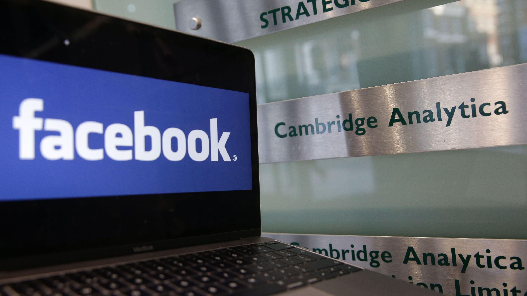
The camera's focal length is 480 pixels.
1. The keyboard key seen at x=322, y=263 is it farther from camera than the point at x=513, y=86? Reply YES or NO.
NO
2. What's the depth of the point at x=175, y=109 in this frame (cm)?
About 50.6 centimetres from the camera.
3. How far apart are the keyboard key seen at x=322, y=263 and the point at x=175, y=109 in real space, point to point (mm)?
approx 217 millimetres
